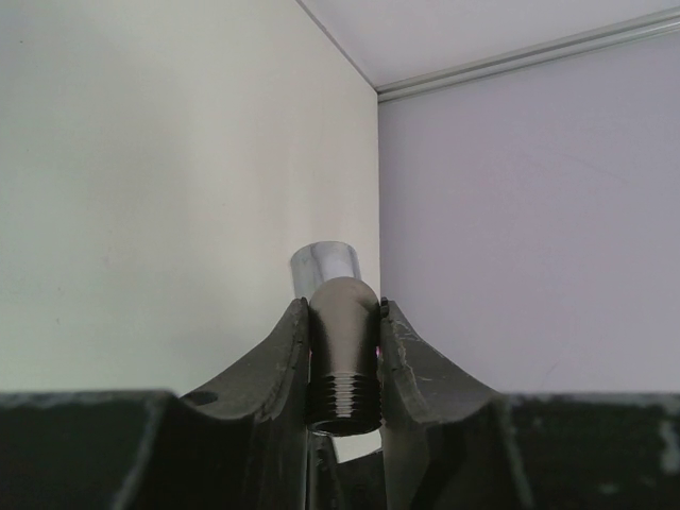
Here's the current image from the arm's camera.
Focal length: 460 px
Please identify which of point (478, 316) and point (141, 257) is nearest the camera. Return JSON.
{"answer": "point (141, 257)"}
Who is nearer to the camera, point (610, 342) or point (459, 99)? Return JSON.
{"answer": "point (610, 342)"}
What distance separates point (478, 316) from point (610, 342) (centimetres)? A rough figure will do. Return JSON.
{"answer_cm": 22}
Camera-to-point (404, 186) range (centimetres)? A rough figure will do. Return JSON.
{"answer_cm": 96}
Between point (634, 486) and point (270, 133), which is further from where the shot was taken? Return JSON.
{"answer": "point (270, 133)"}
What is the Euclidean distance between point (634, 486) and point (459, 99) (centimetres)? A rough figure will do. Return JSON.
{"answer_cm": 99}
dist point (141, 257) to point (270, 133) (centimetres)? A rough figure will do. Return JSON.
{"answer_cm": 27}
